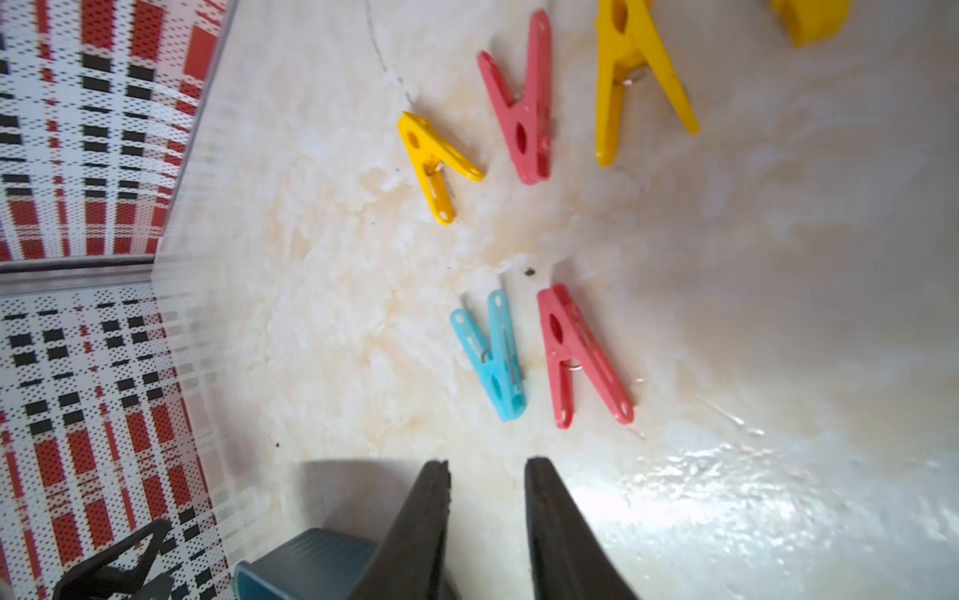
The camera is 134 mm above the table.
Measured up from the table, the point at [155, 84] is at 23 mm.
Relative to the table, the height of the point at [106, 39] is 61 mm.
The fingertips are 66 mm off the table.
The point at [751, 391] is 0 mm above the table.
